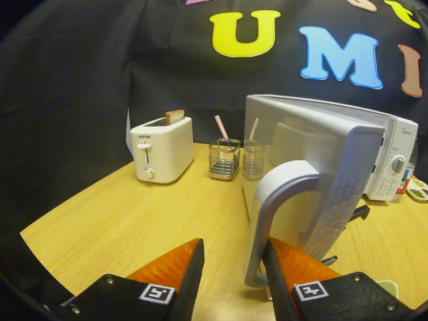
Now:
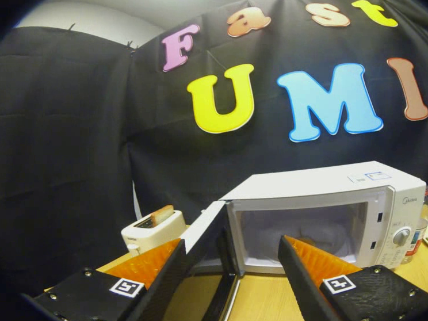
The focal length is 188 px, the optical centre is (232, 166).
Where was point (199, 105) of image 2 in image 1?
[220, 32]
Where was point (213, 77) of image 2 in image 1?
[239, 14]
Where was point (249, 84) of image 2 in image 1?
[274, 25]
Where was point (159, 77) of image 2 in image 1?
[179, 8]
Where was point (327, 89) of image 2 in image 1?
[342, 46]
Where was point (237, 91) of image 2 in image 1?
[261, 28]
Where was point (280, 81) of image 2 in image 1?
[302, 30]
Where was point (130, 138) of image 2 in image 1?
[135, 57]
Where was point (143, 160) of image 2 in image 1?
[146, 79]
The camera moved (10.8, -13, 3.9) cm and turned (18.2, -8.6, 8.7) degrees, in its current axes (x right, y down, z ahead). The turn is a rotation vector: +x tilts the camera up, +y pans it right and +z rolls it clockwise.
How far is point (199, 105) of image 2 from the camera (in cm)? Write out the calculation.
In image 1: (220, 32)
Lens distortion: too large to triangulate
Depth ≈ 77.5 cm
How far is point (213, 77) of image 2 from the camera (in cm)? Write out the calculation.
In image 1: (239, 14)
Lens distortion: too large to triangulate
Depth ≈ 74.2 cm
